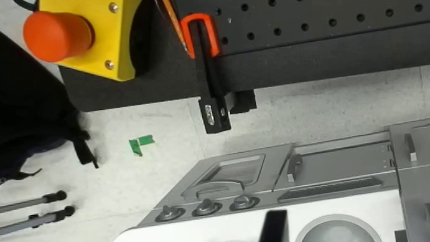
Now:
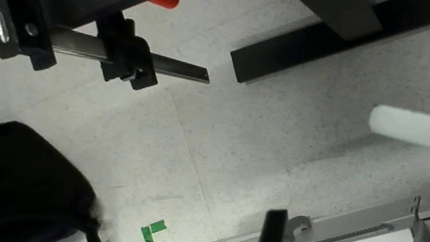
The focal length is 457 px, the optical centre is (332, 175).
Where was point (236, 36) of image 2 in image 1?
out of view
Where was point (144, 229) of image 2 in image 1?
[132, 141]
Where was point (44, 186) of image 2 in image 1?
[33, 100]
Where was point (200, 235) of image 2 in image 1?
[187, 150]
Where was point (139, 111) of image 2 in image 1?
hidden
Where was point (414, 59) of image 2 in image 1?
hidden
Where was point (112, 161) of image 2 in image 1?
hidden
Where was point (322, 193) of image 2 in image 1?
[300, 123]
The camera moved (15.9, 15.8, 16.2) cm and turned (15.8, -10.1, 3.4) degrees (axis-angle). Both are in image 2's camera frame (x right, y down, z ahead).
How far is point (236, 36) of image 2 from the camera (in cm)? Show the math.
Match in image 1: out of view, so can't triangulate
Depth by eye ≈ 105.7 cm
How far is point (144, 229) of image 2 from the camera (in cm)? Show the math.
Match in image 1: (132, 141)
Lens distortion: small
Without the rotation = (132, 141) rotated by (-15.8, 10.1, -3.4) degrees = (221, 276)
Disparity in x = 221 − 144 = 77 px
Pixels from centre = 221 − 332 = -111 px
Depth = (focal length × move right − pixels from centre × move ahead) / disparity = (457 × 15.9 − (-111) × 16.2) / 77 = (7266.3 − (-1798.2)) / 77 = 9064.5 / 77 = 117.7 cm
